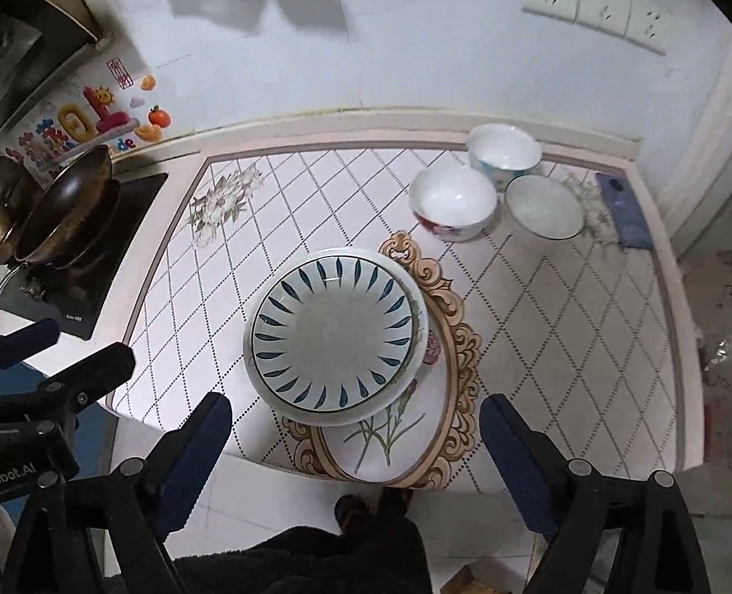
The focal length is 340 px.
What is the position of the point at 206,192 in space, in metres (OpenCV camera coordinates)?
(-0.305, -0.204, 0.574)

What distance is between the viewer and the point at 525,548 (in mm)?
811

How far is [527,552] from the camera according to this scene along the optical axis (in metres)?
0.803

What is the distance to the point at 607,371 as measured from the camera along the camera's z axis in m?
0.331

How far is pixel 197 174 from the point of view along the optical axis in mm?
610

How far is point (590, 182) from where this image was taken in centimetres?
46.7

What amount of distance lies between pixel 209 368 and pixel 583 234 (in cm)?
56.6

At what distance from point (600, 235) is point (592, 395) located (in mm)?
246

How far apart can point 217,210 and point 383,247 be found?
31.1cm

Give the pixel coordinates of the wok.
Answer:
(67, 206)

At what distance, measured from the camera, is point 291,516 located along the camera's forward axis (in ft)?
3.235

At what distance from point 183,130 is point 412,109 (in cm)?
50.1

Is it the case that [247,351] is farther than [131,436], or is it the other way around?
[131,436]

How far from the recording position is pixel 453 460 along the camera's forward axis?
319 mm

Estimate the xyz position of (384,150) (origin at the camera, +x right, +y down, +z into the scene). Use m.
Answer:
(0.034, -0.256, 0.549)

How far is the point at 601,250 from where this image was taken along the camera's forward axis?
406mm

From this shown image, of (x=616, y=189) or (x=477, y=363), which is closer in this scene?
(x=477, y=363)

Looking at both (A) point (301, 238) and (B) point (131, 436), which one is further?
(B) point (131, 436)
